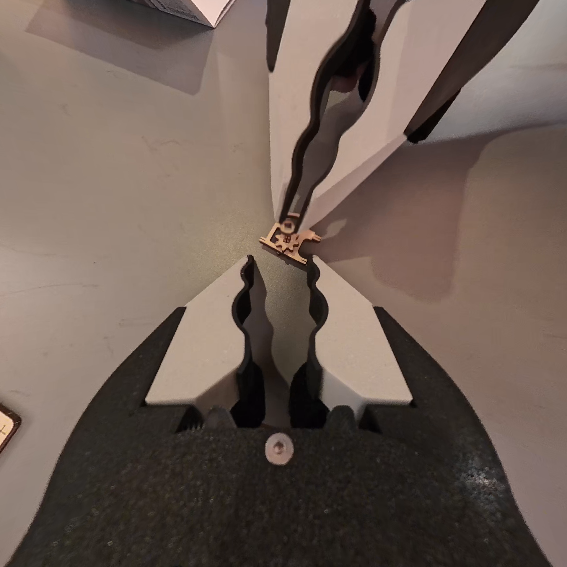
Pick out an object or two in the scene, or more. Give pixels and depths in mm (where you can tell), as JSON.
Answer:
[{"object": "grey table", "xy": [107, 184], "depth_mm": 168}, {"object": "little gear", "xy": [284, 243], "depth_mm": 150}, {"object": "tiny wooden ring", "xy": [289, 226]}]

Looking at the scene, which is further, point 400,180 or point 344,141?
point 400,180

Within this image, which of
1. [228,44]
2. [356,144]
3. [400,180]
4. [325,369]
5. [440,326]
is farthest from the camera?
[228,44]

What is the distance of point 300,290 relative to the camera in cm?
15.0

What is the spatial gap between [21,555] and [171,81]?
0.859 ft

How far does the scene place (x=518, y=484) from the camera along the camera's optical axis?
0.124 metres

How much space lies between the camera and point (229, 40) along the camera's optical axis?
8.00 inches

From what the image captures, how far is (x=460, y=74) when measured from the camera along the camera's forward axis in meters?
0.085

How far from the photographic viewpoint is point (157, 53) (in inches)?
7.83

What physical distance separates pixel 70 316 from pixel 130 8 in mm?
273

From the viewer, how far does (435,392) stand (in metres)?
0.065

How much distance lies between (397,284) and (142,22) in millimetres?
305

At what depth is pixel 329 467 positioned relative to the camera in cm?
4.7

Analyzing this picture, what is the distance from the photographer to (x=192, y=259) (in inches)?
6.09

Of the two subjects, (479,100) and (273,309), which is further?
(479,100)

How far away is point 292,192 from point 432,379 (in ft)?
0.331

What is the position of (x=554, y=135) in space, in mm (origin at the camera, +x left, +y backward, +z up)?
(-205, -180, 112)

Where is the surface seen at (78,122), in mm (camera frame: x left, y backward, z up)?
(156, -181, 122)
